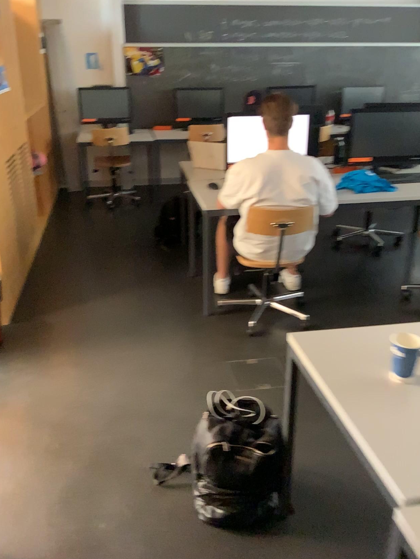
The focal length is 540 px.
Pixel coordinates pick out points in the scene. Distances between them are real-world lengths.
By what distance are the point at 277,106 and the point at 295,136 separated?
0.91 m

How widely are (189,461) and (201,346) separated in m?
0.98

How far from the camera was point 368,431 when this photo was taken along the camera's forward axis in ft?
4.11

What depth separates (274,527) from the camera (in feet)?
6.19

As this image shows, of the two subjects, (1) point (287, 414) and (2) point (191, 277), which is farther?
(2) point (191, 277)

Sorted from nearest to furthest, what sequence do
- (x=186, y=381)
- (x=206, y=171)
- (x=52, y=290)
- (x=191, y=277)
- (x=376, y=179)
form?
1. (x=186, y=381)
2. (x=376, y=179)
3. (x=52, y=290)
4. (x=191, y=277)
5. (x=206, y=171)

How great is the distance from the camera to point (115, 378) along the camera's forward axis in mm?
2739

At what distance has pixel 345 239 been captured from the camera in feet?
15.2

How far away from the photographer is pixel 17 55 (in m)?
3.81

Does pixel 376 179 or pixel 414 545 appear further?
pixel 376 179

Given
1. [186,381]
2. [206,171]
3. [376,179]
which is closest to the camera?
[186,381]

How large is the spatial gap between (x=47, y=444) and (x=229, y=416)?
2.93 ft

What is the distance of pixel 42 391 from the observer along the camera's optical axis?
264 centimetres

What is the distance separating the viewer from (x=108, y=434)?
2.35 meters

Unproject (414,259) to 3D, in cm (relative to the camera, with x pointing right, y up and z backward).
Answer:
(159, 15, -419)

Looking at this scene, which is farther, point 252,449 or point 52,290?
point 52,290

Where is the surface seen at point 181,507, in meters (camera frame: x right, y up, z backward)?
(-0.10, -0.83, -1.97)

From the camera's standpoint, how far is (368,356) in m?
1.55

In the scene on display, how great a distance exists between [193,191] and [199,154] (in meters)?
0.54

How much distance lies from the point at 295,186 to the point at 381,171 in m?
1.08

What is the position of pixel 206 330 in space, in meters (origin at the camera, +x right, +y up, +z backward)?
(-0.02, -0.31, -3.22)

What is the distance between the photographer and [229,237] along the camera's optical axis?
3.60m

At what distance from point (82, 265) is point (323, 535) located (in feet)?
9.38
